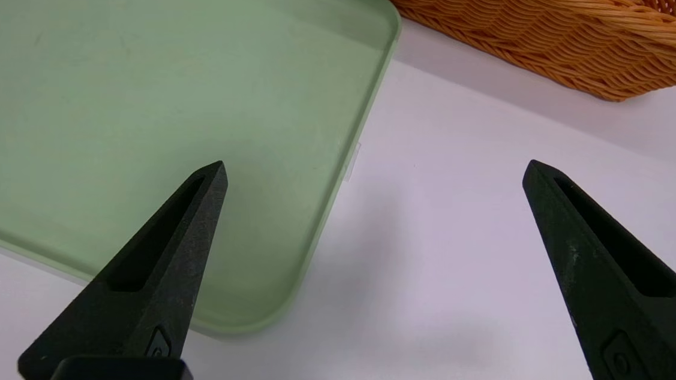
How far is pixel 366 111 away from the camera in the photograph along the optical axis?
0.879ft

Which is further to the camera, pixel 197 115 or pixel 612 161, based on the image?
pixel 612 161

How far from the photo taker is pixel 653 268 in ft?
0.25

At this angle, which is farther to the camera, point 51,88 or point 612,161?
point 612,161

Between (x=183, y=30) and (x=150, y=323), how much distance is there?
26.3 centimetres

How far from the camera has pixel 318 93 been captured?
27.1 centimetres

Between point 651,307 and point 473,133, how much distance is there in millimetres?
223

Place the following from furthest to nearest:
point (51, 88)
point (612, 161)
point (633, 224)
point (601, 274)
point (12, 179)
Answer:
point (612, 161) > point (633, 224) > point (51, 88) > point (12, 179) > point (601, 274)

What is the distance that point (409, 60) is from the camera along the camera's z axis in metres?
0.30

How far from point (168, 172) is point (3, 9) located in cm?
17.1

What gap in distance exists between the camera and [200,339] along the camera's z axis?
19.8 centimetres

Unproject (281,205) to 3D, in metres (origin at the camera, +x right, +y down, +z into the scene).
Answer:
(-0.034, 0.010, 0.233)

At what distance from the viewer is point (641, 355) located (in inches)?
2.65

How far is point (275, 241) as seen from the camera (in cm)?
22.4

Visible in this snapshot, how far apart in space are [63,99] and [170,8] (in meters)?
0.10

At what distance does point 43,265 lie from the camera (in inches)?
7.97

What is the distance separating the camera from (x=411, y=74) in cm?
29.4

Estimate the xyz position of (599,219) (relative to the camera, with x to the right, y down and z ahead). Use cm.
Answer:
(6.1, 0.7, 9.0)

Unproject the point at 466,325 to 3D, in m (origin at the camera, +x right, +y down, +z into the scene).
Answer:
(0.074, 0.077, 0.221)

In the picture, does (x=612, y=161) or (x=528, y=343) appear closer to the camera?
(x=528, y=343)

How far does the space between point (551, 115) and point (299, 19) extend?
0.21 m

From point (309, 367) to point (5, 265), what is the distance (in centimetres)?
16.6

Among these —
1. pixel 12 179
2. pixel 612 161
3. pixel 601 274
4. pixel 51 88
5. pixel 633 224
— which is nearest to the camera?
pixel 601 274
